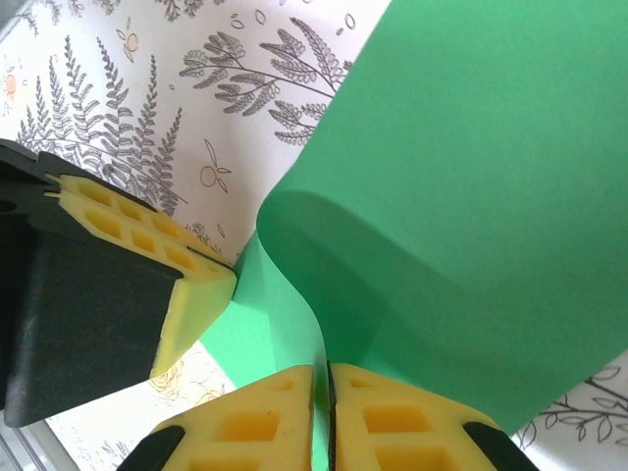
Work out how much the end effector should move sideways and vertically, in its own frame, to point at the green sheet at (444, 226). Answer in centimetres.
3.2 cm right, then 3.2 cm up.
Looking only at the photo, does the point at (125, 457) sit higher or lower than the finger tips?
Lower.
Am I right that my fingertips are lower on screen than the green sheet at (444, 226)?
Yes.
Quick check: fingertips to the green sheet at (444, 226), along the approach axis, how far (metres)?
0.022 m.
